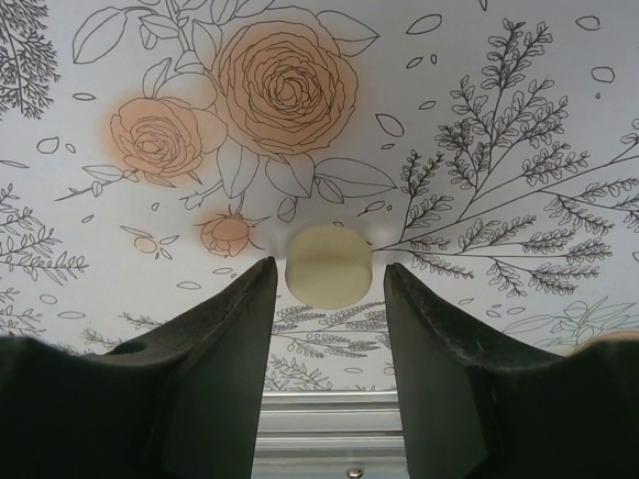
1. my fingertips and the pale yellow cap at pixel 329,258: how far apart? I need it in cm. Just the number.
0.8
